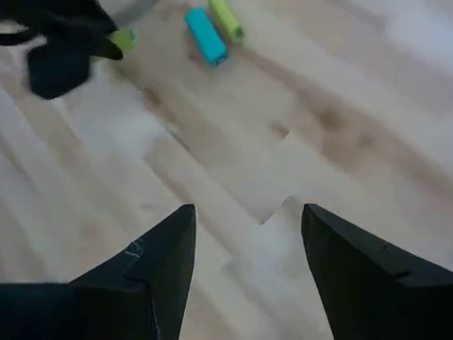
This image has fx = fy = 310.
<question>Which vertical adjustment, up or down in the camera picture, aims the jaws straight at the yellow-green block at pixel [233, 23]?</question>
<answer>Up.</answer>
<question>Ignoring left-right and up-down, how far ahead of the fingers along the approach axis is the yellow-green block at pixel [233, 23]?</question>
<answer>Around 279 mm.</answer>
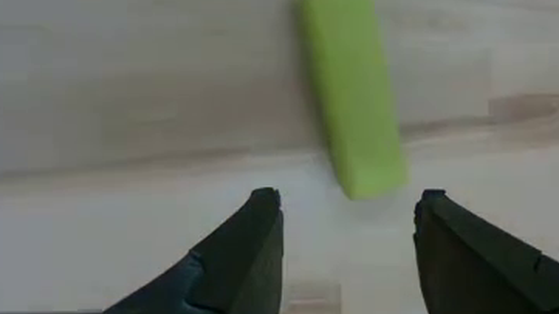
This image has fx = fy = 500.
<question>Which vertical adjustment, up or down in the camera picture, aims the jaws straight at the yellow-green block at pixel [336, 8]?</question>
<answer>Up.</answer>
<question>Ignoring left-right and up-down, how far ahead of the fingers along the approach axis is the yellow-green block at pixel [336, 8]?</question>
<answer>Around 74 mm.</answer>
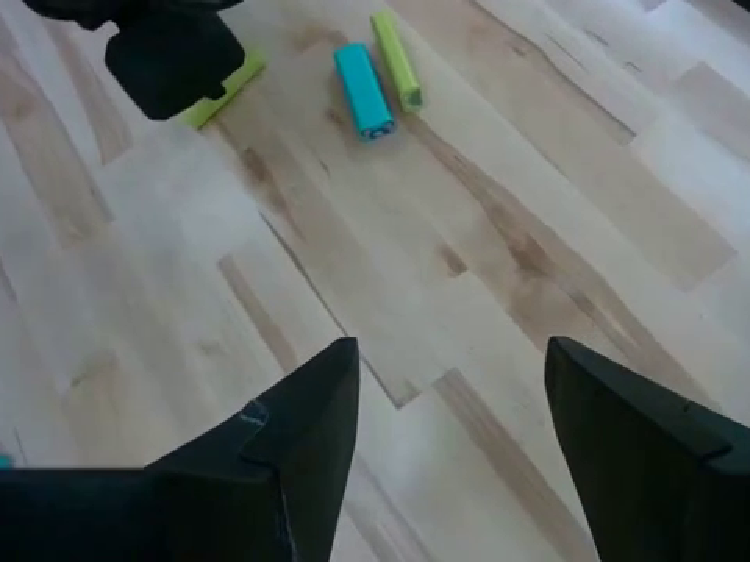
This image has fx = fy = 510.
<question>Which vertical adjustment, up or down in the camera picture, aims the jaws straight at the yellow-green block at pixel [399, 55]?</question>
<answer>Up.</answer>
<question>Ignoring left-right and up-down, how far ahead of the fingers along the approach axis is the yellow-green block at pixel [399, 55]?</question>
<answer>Around 301 mm.</answer>
